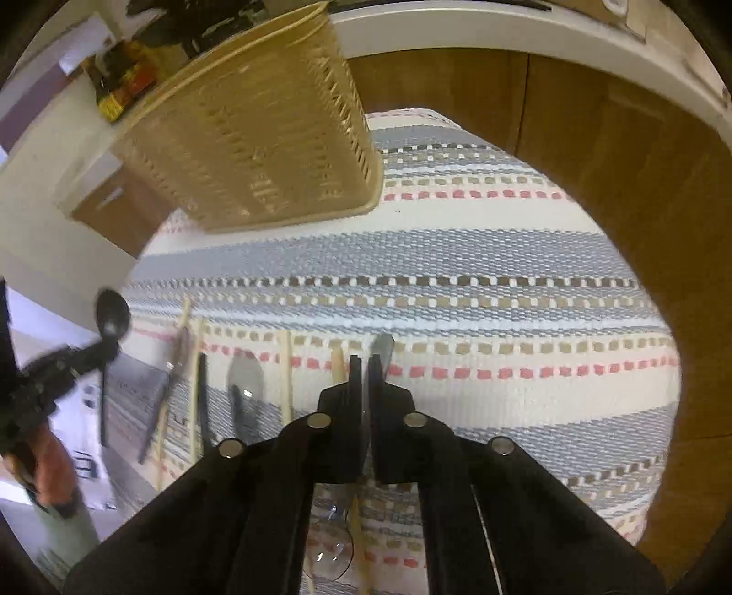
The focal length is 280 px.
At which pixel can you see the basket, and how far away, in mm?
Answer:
column 256, row 137, 134 millimeters
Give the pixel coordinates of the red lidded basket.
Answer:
I don't see any red lidded basket in this image.
